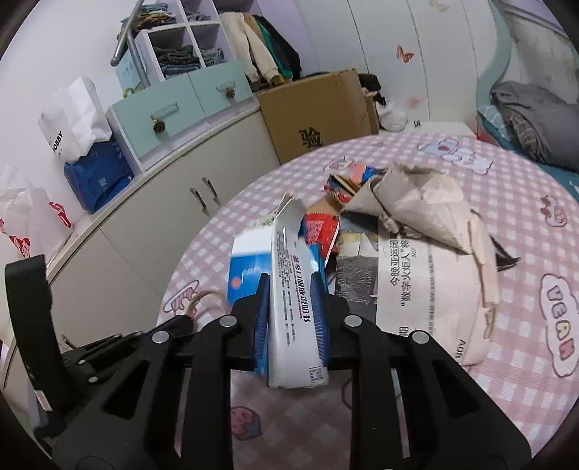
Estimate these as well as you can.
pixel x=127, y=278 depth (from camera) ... 547 millimeters
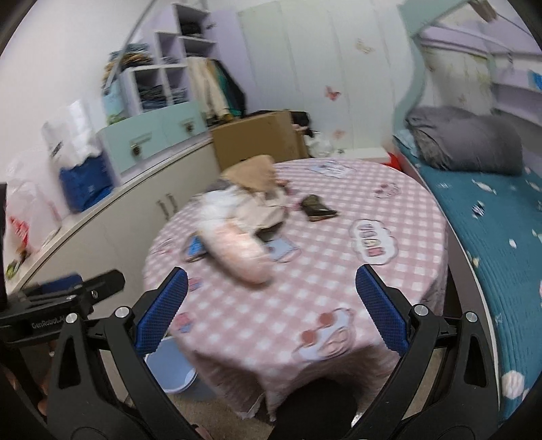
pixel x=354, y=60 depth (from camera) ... 1272 millimeters
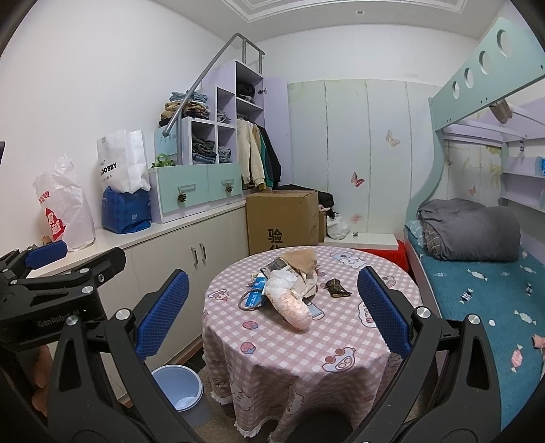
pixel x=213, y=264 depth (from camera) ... 1215 millimeters
